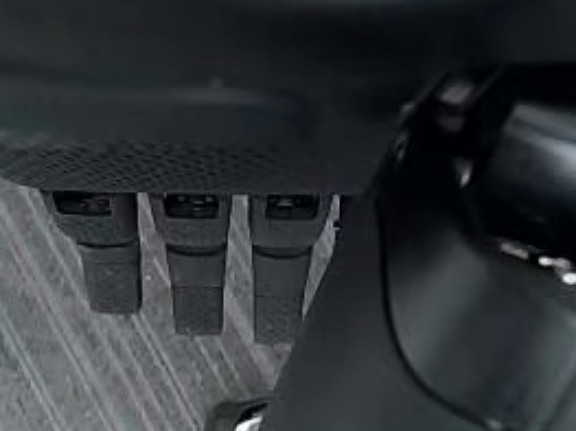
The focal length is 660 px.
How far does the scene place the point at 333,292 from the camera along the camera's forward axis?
0.231 feet

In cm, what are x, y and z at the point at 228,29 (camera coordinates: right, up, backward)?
(-0.5, 1.5, -5.5)

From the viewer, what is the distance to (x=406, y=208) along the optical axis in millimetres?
63

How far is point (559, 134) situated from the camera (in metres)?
0.057

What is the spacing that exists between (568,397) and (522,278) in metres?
0.011

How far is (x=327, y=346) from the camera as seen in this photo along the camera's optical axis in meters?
0.070

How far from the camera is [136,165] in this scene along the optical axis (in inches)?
3.36

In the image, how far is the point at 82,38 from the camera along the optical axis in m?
0.056

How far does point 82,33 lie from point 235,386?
56.2 cm

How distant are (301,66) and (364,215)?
0.018 meters

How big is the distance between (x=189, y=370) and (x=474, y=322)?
1.841ft

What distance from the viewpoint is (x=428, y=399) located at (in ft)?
0.201

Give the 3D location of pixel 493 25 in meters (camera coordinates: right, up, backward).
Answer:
(0.016, 0.015, -0.055)

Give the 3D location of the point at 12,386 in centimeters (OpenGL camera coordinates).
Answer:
(-25.2, -15.6, -58.5)

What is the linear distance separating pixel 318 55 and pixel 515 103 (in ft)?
0.056

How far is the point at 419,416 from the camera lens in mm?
62

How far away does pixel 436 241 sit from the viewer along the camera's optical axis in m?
0.060
